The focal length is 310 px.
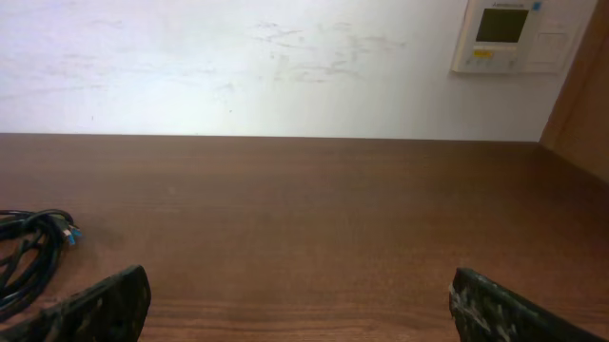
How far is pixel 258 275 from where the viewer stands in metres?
0.312

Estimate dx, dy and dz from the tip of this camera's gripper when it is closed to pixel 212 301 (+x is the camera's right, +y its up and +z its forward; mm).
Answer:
(-82, -87, 190)

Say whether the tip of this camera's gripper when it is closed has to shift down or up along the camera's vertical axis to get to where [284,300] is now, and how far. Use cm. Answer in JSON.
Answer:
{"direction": "down", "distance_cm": 8.8}

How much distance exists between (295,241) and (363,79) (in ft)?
1.183

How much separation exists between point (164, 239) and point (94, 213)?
115mm

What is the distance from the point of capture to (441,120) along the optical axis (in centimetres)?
63.1

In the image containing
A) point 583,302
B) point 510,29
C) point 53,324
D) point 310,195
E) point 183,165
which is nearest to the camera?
point 53,324

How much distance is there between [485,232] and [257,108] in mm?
431

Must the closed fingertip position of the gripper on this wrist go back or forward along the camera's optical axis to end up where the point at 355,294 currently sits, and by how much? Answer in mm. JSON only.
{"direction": "forward", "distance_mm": 202}

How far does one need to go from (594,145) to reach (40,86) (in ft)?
3.281

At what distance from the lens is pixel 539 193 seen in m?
0.475

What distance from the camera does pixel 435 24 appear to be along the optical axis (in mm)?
540

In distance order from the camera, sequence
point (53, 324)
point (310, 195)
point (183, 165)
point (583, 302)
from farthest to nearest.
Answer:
point (183, 165)
point (310, 195)
point (583, 302)
point (53, 324)

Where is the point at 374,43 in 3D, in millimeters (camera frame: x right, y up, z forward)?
(130, 228, 551)

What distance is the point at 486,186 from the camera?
0.486 m

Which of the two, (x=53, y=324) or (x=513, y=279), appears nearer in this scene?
(x=53, y=324)

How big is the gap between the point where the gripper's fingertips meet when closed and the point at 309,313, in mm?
206

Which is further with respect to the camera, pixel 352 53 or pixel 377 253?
pixel 352 53

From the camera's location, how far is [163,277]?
1.002ft

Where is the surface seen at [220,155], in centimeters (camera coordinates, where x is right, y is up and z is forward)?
(-14.4, 2.6, 54.5)

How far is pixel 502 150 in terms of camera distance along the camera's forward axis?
61.1 centimetres

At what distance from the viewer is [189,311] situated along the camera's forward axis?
27.5 cm

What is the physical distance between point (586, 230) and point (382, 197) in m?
0.262

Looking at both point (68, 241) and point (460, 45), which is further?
point (460, 45)

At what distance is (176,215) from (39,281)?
145 millimetres

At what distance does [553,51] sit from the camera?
1.868 ft

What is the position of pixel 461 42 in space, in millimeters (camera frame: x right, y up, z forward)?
(288, 230, 551)
